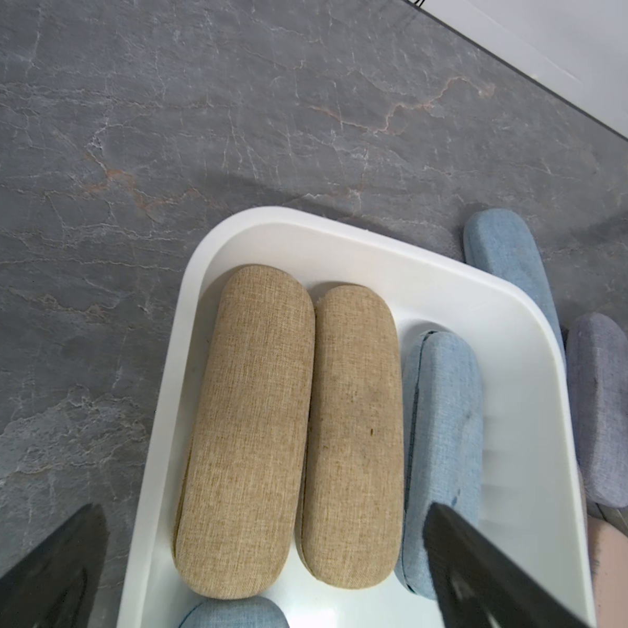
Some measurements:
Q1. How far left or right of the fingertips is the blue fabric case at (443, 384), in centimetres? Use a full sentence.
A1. With respect to the gripper tips, the lateral displacement of the blue fabric case at (443, 384) is 11.6 cm right.

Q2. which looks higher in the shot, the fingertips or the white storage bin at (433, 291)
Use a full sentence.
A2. The white storage bin at (433, 291) is higher in the shot.

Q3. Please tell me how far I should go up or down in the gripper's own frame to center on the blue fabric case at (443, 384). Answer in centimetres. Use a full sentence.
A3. In the gripper's frame, the vertical correction needed to align with the blue fabric case at (443, 384) is 5.5 cm down.

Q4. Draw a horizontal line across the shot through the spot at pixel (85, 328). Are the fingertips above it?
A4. No.

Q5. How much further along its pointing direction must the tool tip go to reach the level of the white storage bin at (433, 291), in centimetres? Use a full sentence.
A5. The forward offset of the white storage bin from the gripper's fingertips along the gripper's pointing direction is 14.6 cm.

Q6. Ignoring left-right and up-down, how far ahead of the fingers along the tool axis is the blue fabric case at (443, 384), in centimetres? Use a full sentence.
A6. Along where the gripper points, the separation between its tips and the blue fabric case at (443, 384) is 12.6 cm.

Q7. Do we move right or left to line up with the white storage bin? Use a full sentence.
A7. The side of the gripper that the white storage bin is on is the right.

